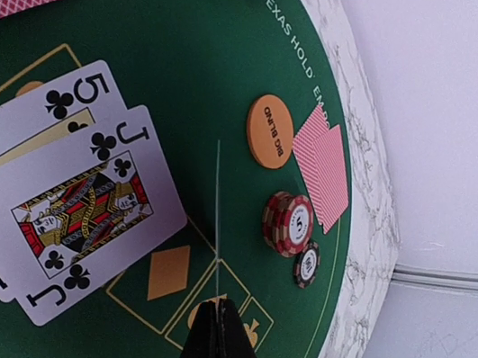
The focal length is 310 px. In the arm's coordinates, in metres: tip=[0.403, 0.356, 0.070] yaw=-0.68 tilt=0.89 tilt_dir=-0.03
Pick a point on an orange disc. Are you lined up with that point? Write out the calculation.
Orange disc: at (269, 122)
Spot straight below the gripper: (134, 275)
Error right in the picture ~ 0.097 m
Error up in the picture ~ 0.077 m
Picture right, in the arm's axes = (cos(yaw), sin(yaw)) = (cos(-0.68), sin(-0.68)) = (0.778, -0.629)
Picture up, in the arm's axes = (-sin(yaw), cos(yaw)) = (0.629, 0.778)
Move = error right * picture right + error up * picture up = 0.097 * (0.778, -0.629) + 0.077 * (0.629, 0.778) = (0.124, -0.001) m
Goal = tip + move = (0.403, 0.356) + (0.124, -0.001) = (0.527, 0.355) m
Distance to move = sqrt(0.124**2 + (-0.001)**2) = 0.124 m
Lined up (within 0.02 m)? 0.124 >= 0.02, so no
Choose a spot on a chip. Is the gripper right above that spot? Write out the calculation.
Chip: at (307, 262)
Spot straight below the gripper: (134, 275)
Error right in the picture ~ 0.155 m
Error up in the picture ~ -0.030 m, after correcting for the viewing angle (in raw pixels, the point is above the landing spot)
Picture right, in the arm's axes = (cos(yaw), sin(yaw)) = (cos(-0.68), sin(-0.68)) = (0.778, -0.629)
Picture up, in the arm's axes = (-sin(yaw), cos(yaw)) = (0.629, 0.778)
Move = error right * picture right + error up * picture up = 0.155 * (0.778, -0.629) + (-0.030) * (0.629, 0.778) = (0.102, -0.121) m
Goal = tip + move = (0.403, 0.356) + (0.102, -0.121) = (0.505, 0.235) m
Distance to move = sqrt(0.102**2 + (-0.121)**2) = 0.158 m
Lined up (within 0.02 m)? 0.158 >= 0.02, so no
